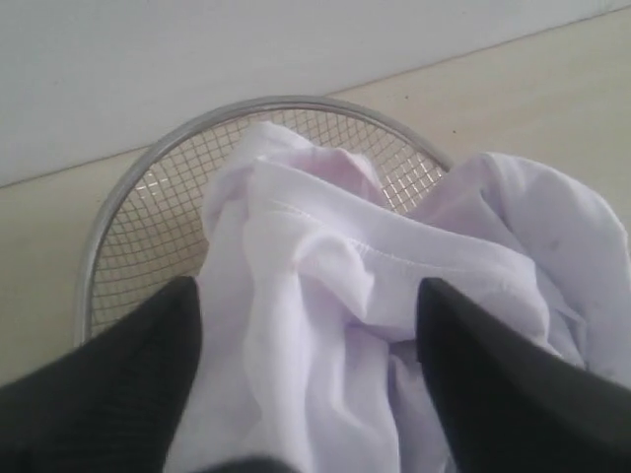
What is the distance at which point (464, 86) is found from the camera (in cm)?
34.3

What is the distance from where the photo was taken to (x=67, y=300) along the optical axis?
27.7 centimetres

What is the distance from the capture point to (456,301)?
103 mm

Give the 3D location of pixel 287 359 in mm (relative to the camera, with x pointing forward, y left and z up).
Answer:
(168, 9, -50)

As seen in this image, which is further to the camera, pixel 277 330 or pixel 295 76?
pixel 295 76

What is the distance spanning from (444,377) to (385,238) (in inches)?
4.05

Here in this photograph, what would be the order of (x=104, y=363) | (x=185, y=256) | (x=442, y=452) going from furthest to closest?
1. (x=185, y=256)
2. (x=442, y=452)
3. (x=104, y=363)

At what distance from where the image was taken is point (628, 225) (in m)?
0.31

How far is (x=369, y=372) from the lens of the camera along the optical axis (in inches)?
7.01

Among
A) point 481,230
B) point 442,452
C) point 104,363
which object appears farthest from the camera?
point 481,230

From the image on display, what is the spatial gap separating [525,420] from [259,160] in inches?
6.45

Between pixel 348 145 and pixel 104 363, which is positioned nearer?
pixel 104 363

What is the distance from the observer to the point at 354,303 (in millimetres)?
188

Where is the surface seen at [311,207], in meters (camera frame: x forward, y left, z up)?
(0.196, 0.001, 0.003)

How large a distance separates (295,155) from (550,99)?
0.22 m

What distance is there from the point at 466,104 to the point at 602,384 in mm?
292

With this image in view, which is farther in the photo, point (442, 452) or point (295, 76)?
point (295, 76)

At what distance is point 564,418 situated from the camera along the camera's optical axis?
0.06m

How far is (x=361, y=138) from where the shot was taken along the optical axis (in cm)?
32.2

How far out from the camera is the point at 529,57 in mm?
355

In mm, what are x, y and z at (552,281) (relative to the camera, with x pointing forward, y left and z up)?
(199, -97, -27)

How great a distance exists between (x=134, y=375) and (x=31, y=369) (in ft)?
0.74

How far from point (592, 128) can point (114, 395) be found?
1.168 ft
